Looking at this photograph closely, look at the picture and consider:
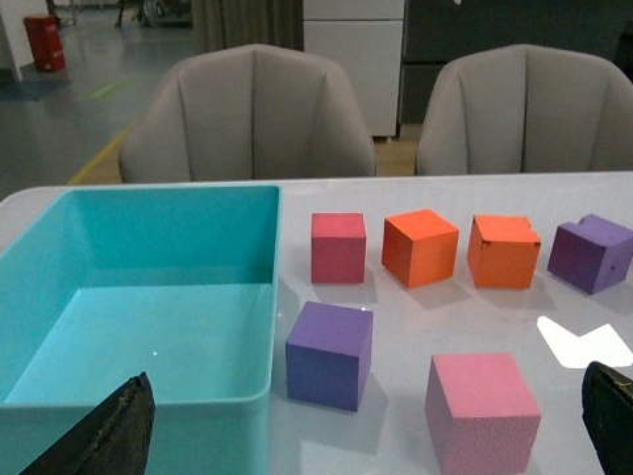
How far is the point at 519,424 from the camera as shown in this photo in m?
0.337

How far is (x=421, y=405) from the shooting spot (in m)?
0.425

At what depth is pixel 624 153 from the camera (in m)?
0.969

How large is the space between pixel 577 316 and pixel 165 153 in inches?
30.21

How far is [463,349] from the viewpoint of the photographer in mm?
488

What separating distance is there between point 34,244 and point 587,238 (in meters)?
0.549

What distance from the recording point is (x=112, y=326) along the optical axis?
514 mm

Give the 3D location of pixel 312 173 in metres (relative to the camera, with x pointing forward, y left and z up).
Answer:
(1.029, 0.008, 0.124)

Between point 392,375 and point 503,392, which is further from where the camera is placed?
point 392,375

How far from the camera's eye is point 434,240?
0.553 metres

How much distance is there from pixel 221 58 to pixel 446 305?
0.715m

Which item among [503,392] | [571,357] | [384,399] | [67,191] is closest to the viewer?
[503,392]

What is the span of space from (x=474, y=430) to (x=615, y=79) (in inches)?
36.08

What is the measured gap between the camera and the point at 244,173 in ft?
3.542

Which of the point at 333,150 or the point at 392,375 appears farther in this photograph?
the point at 333,150

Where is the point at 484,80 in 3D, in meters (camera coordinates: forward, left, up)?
(1.025, -0.323, 0.300)

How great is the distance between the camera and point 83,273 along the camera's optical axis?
578 millimetres

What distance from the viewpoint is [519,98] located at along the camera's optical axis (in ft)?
3.406

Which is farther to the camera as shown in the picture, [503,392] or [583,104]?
[583,104]

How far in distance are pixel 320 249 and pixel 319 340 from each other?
0.173 meters

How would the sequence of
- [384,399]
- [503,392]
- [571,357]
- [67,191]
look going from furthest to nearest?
[67,191]
[571,357]
[384,399]
[503,392]

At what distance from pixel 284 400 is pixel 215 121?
734 millimetres

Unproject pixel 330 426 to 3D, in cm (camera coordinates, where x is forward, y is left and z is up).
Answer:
(40.6, -1.1, -14.8)
